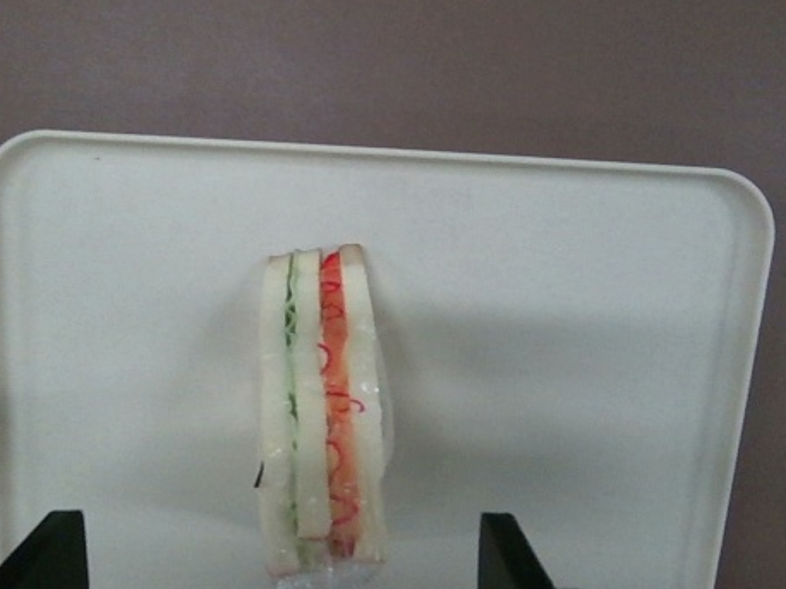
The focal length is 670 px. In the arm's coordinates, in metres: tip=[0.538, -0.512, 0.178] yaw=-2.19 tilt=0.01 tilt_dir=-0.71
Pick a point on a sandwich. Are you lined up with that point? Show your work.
Sandwich: at (325, 411)
Spot straight below the gripper: (306, 392)
Offset right in the picture ≈ 0.008 m
Offset up in the picture ≈ -0.008 m
Picture right, in the arm's axes = (cos(yaw), sin(yaw)) = (cos(-2.19), sin(-2.19)) = (-0.580, -0.814)
Picture up, in the arm's axes = (-sin(yaw), cos(yaw)) = (0.814, -0.580)
Move = offset right × picture right + offset up × picture up = 0.008 × (-0.580, -0.814) + (-0.008) × (0.814, -0.580) = (-0.011, -0.002) m
Goal = tip + move = (0.538, -0.512) + (-0.011, -0.002) = (0.527, -0.514) m
Length of the move = √((-0.011)² + (-0.002)²) = 0.011 m
Lined up (within 0.02 m)? 0.011 < 0.02, so yes
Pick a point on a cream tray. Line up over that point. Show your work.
Cream tray: at (112, 332)
Spot straight below the gripper: (306, 392)
Offset right in the picture ≈ -0.099 m
Offset up in the picture ≈ 0.015 m
Picture right, in the arm's axes = (cos(yaw), sin(yaw)) = (cos(-2.19), sin(-2.19)) = (-0.580, -0.814)
Picture up, in the arm's axes = (-sin(yaw), cos(yaw)) = (0.814, -0.580)
Move = offset right × picture right + offset up × picture up = -0.099 × (-0.580, -0.814) + 0.015 × (0.814, -0.580) = (0.070, 0.072) m
Goal = tip + move = (0.538, -0.512) + (0.070, 0.072) = (0.608, -0.440) m
Length of the move = √(0.070² + 0.072²) = 0.100 m
Already lined up (within 0.02 m)? 0.100 ≥ 0.02, so no
